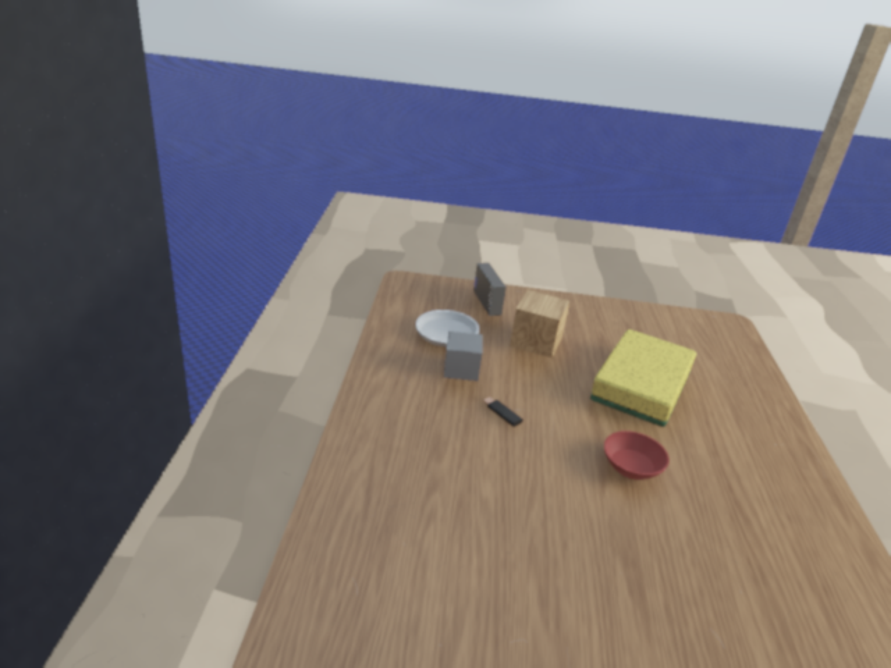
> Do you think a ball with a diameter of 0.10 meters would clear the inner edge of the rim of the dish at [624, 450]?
No
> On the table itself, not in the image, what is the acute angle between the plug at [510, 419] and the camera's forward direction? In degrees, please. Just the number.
43
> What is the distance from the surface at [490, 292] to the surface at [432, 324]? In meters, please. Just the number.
0.07
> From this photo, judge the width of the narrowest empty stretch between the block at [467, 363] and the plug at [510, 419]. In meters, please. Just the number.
0.03
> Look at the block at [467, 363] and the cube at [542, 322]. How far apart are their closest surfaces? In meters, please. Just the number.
0.05
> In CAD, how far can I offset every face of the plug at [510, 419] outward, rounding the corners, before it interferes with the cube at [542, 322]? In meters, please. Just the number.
0.09
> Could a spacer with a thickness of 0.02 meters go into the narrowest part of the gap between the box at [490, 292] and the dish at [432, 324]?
Yes
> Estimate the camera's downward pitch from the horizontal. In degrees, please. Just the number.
31
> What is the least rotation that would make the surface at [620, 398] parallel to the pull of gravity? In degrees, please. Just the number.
1
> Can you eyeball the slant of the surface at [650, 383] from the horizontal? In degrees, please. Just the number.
0
